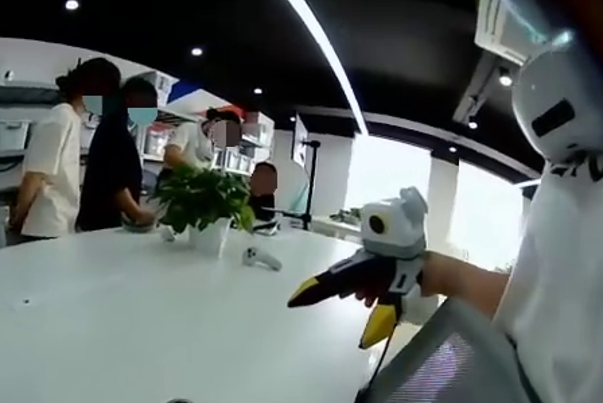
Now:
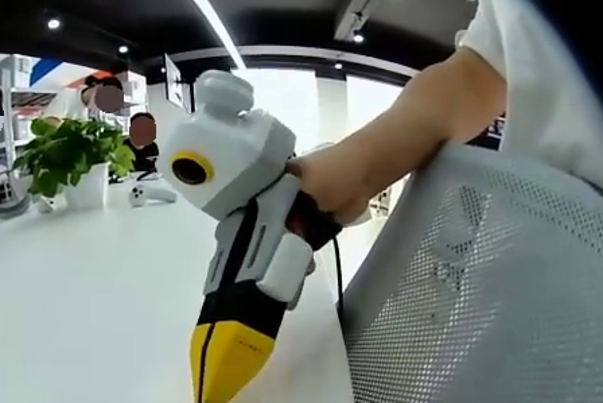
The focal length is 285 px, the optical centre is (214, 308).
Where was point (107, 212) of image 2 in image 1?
[221, 261]
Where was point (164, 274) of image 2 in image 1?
[260, 336]
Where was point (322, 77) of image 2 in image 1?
[437, 158]
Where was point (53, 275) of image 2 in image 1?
[181, 309]
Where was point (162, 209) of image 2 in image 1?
[267, 274]
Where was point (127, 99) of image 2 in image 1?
[253, 139]
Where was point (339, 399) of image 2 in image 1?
out of view
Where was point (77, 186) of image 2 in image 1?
[202, 232]
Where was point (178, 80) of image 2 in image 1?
[304, 140]
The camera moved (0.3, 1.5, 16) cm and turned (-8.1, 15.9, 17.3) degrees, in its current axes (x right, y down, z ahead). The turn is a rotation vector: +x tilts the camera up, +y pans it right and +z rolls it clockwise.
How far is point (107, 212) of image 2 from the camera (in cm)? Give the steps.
Match in image 1: (221, 261)
Lens distortion: too large to triangulate
Depth by eye ≈ 66.6 cm
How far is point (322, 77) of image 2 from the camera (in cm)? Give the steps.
Match in image 1: (437, 158)
Lens distortion: too large to triangulate
Depth by eye ≈ 371.9 cm
